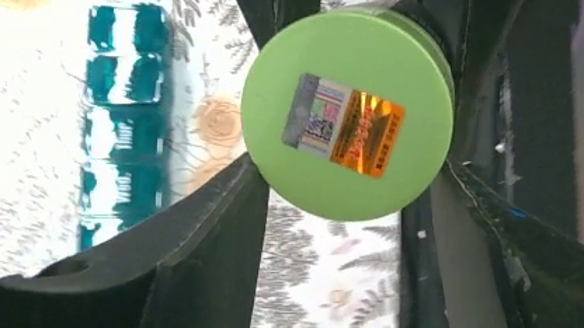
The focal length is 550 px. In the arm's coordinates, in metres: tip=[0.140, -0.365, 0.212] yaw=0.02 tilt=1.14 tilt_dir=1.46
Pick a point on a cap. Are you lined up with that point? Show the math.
Cap: pixel (348, 112)
Spot straight below the gripper: (350, 166)
Gap right in the image: about -0.008 m
Gap up in the image: about 0.009 m
Image right, in the arm's axes = (cos(yaw), sin(yaw)) = (cos(0.02), sin(0.02)) = (1.000, 0.020)
Image up, in the arm's axes = (-sin(yaw), cos(yaw)) = (-0.020, 1.000)
Move = gap right * image right + gap up * image up = -0.008 * (1.000, 0.020) + 0.009 * (-0.020, 1.000) = (-0.008, 0.009) m
New position = tip + move = (0.140, -0.365) + (-0.008, 0.009) = (0.132, -0.356) m
Length of the move = sqrt((-0.008)^2 + 0.009^2) = 0.012 m
Lined up (within 0.02 m)? 0.012 < 0.02, so yes
